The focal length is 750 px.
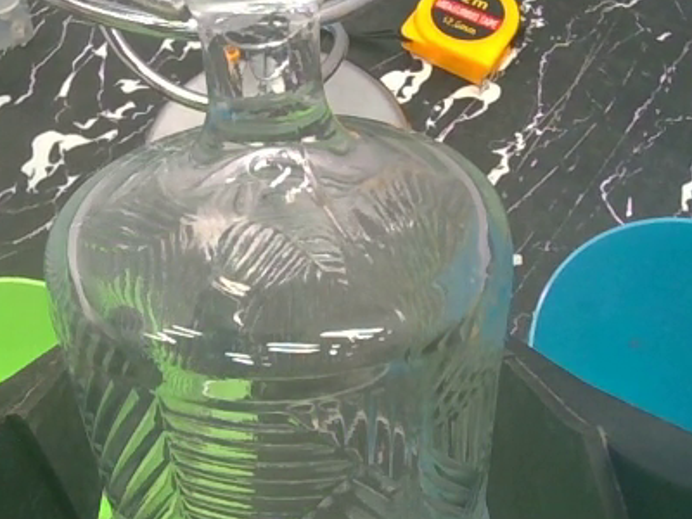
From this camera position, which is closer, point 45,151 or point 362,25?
point 45,151

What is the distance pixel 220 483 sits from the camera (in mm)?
108

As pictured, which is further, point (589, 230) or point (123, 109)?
point (123, 109)

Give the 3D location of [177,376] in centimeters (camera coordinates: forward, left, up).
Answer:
(10.1, 2.3, -1.6)

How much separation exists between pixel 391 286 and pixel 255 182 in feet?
0.081

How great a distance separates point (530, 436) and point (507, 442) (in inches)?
0.41

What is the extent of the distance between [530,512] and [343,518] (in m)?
0.027

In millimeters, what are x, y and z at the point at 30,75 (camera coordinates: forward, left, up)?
(436, 189, 110)

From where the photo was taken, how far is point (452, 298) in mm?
108

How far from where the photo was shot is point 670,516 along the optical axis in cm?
7.6

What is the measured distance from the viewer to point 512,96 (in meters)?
0.415

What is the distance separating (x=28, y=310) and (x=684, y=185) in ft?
1.056

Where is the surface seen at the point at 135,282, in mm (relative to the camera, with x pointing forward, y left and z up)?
(104, 30, -3)

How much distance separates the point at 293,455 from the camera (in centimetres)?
10.6

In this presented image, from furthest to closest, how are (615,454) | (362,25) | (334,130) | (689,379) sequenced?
1. (362,25)
2. (689,379)
3. (334,130)
4. (615,454)

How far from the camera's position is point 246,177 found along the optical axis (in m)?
0.109

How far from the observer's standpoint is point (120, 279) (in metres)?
0.105

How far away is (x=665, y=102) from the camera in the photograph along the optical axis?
0.409 metres

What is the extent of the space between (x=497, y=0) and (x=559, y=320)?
258 mm

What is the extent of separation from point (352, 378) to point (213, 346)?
19mm

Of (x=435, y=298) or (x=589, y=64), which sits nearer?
(x=435, y=298)

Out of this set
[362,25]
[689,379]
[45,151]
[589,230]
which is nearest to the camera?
[689,379]

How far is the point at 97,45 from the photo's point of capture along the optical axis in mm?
443
